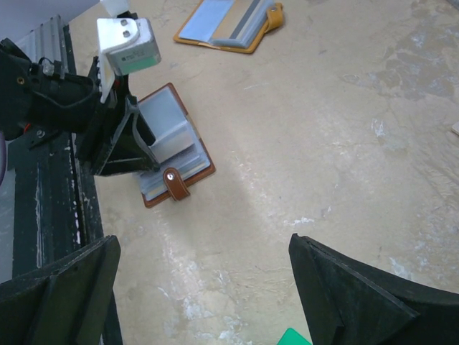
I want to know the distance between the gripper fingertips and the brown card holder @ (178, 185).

Approximately 23.9 cm

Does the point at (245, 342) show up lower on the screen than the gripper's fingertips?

Yes

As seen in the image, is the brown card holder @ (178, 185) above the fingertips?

Yes

